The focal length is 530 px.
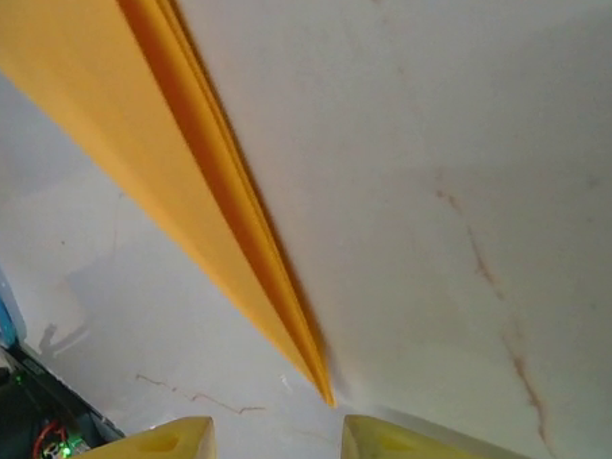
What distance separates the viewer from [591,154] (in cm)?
5.2

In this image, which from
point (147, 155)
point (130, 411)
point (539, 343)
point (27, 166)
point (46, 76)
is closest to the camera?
point (539, 343)

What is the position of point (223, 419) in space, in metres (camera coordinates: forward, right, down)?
(0.158, -0.025, 0.058)

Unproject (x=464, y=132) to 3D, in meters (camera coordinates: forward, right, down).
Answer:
(0.060, 0.017, -0.011)

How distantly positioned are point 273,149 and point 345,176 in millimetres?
14

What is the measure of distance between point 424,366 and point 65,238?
0.498 feet

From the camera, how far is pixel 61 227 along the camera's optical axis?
18.7cm

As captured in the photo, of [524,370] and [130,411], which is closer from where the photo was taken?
[524,370]

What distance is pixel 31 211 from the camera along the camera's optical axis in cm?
20.6

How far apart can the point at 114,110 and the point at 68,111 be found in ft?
0.090

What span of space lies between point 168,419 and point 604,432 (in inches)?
6.87

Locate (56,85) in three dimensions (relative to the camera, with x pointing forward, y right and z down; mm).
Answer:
(130, -62, -36)

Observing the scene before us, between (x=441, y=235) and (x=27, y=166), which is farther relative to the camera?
(x=27, y=166)

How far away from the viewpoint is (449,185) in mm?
65

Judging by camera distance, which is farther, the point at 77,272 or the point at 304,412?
the point at 77,272

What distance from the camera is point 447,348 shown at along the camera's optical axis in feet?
0.253

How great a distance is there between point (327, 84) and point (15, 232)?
0.228 m

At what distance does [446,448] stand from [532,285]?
0.029 metres

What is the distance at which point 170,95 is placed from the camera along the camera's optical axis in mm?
94

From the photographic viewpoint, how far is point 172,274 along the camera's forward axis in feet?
0.446

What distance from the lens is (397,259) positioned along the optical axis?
7.6cm

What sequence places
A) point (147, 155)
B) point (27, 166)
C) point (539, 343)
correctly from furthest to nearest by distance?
point (27, 166) → point (147, 155) → point (539, 343)

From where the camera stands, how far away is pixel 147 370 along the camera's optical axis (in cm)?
19.2
